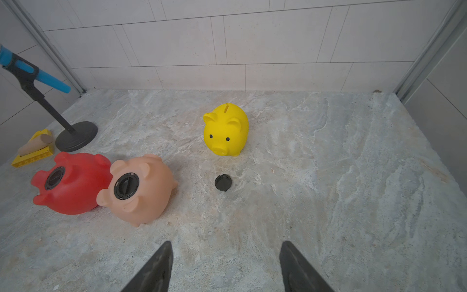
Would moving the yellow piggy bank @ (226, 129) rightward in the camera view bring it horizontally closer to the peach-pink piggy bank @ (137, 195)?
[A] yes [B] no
[B]
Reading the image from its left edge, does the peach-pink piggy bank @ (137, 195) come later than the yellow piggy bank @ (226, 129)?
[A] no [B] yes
[A]
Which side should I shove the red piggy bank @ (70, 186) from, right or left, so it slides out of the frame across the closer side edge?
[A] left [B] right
[B]
